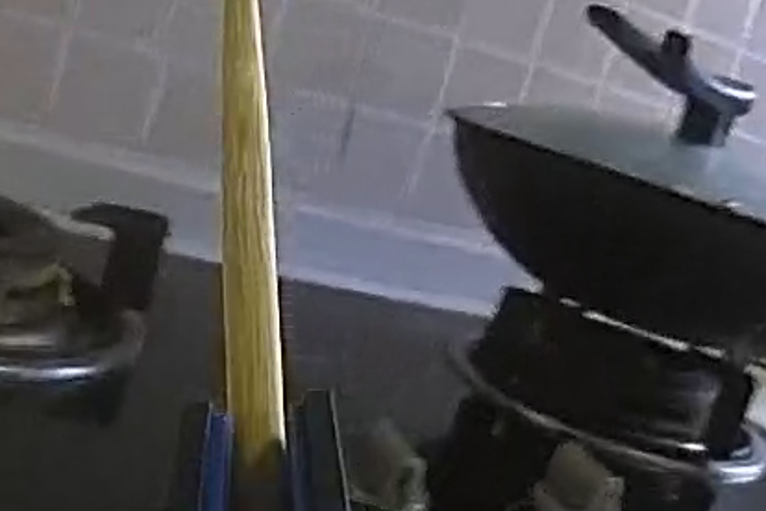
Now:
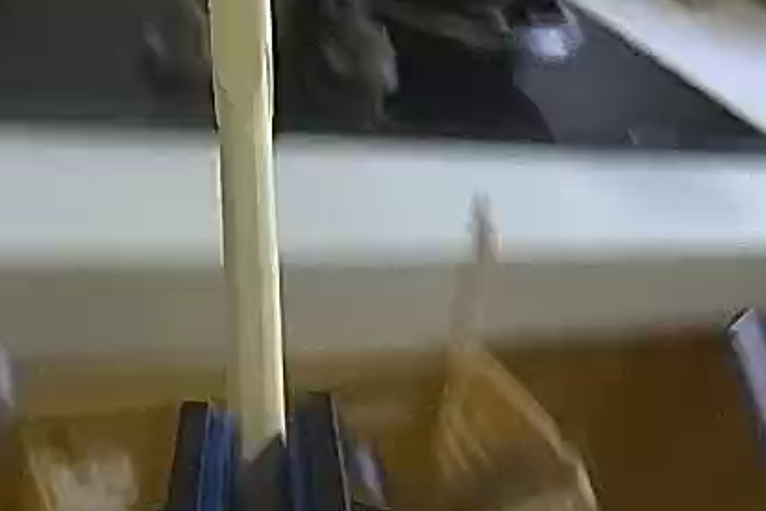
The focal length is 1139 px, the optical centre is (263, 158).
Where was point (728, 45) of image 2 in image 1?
out of view
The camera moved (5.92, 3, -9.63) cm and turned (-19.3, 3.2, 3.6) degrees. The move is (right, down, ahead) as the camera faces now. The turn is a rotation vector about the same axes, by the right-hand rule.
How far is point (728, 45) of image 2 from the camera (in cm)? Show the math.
In image 1: out of view, so can't triangulate
Estimated depth ≈ 92.3 cm
